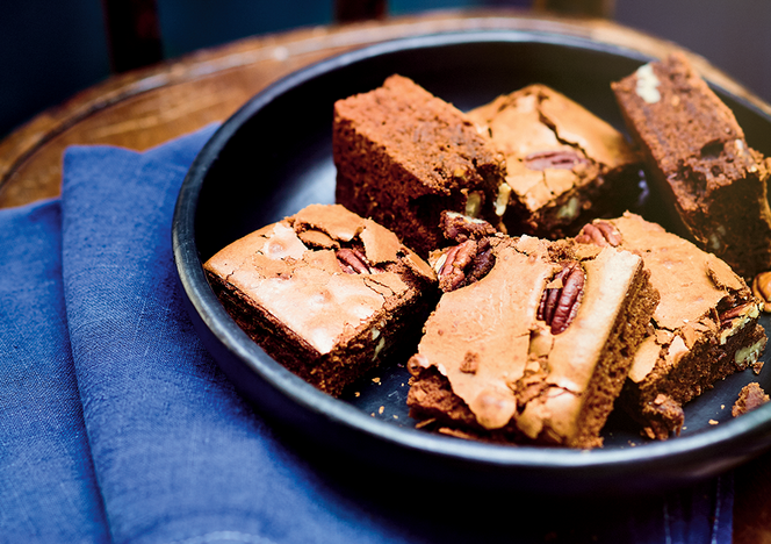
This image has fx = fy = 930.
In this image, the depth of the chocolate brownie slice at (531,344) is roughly 27 cm.
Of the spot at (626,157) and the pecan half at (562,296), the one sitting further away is the spot at (626,157).
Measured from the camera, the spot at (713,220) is 32 cm away.
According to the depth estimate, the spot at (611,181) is 35 cm from the camera.
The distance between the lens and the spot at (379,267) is 31 cm.
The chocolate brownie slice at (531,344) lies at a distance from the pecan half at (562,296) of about 2 cm.
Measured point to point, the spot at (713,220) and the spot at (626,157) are 4 cm apart.
